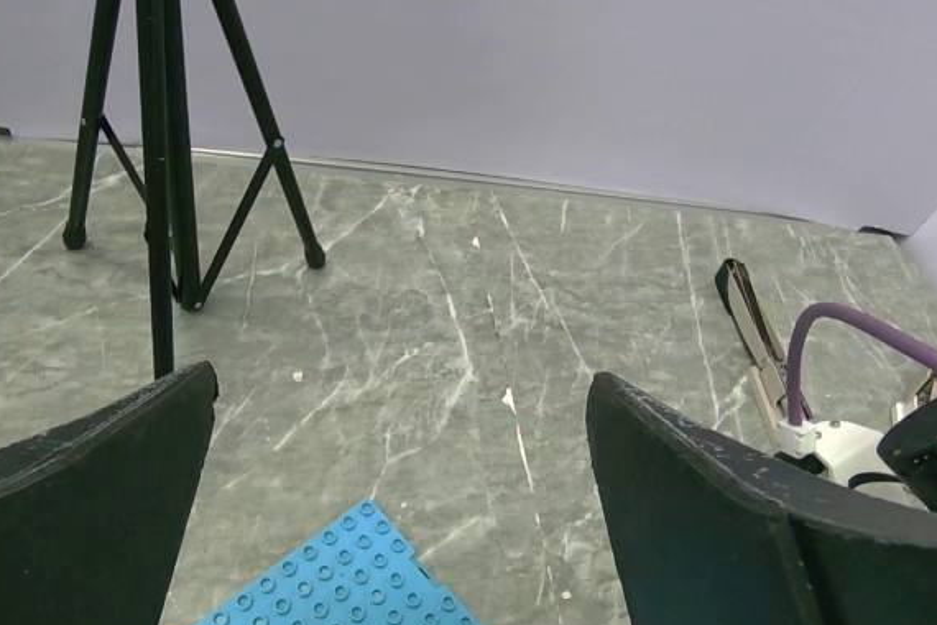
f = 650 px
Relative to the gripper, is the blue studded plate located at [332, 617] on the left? Yep.
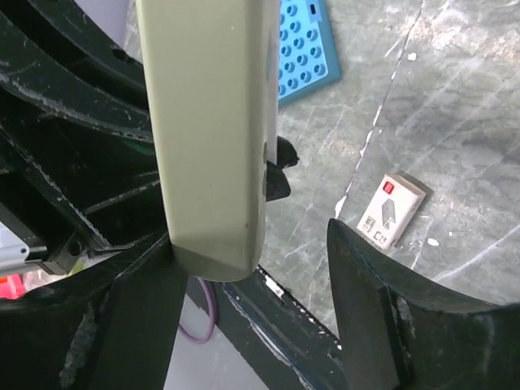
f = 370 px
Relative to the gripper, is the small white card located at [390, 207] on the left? Nope.
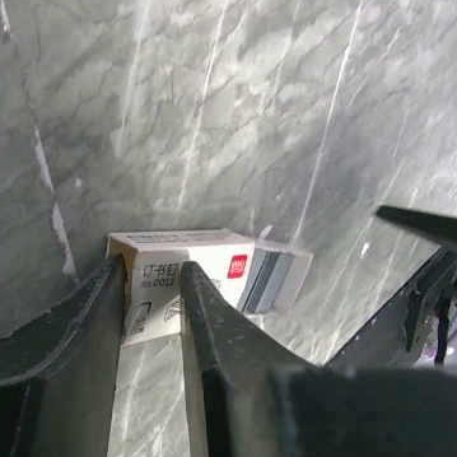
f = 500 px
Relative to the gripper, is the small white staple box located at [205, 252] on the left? Nope.
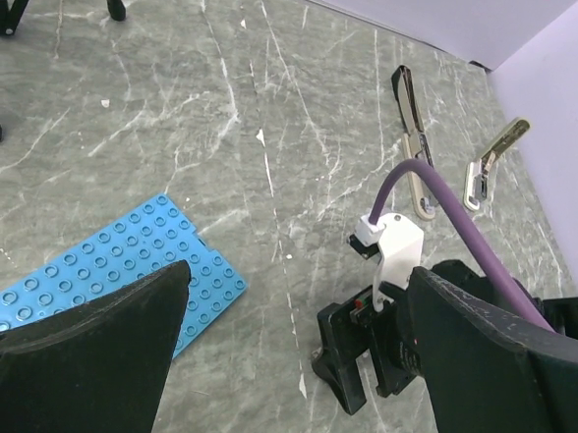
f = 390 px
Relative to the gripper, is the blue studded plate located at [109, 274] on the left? Yep.
